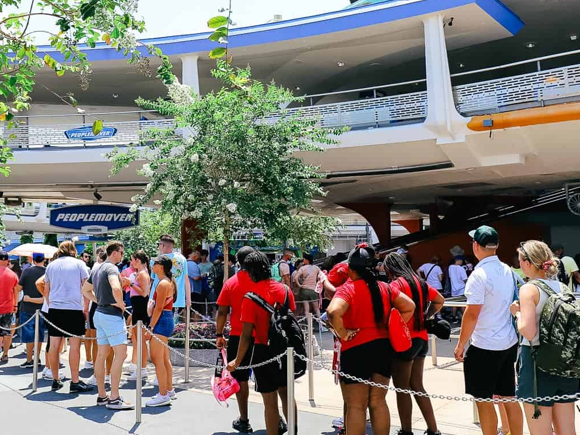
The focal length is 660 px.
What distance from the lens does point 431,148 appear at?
1685 centimetres

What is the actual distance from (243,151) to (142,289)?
16.2 feet

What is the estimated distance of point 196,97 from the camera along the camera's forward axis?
1366 cm

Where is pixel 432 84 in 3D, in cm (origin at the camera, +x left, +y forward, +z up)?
(-344, 1594, 322)

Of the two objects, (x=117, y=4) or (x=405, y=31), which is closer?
(x=117, y=4)

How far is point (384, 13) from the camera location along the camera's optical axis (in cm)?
1675

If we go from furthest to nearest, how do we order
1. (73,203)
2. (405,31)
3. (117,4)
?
(73,203)
(405,31)
(117,4)

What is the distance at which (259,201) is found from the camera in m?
12.5

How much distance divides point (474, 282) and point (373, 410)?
131 centimetres

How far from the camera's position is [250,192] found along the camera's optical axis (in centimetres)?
1252

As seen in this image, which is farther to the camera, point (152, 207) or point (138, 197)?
point (152, 207)

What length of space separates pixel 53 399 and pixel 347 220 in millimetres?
64795

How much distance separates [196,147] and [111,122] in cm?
1374

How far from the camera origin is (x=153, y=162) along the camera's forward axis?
43.6ft

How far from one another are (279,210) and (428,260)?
538 inches

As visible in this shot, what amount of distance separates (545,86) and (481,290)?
36.4 ft

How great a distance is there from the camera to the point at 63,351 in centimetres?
1140

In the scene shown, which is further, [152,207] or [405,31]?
[152,207]

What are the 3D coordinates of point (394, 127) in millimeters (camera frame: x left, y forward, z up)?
(-2581, 16486, 2258)

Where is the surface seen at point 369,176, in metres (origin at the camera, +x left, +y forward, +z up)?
(-2.35, 19.79, 1.25)

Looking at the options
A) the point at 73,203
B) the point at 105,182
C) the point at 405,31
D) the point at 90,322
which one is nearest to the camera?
the point at 90,322

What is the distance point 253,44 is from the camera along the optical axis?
18185mm

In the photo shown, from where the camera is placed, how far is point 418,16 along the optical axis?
53.5ft
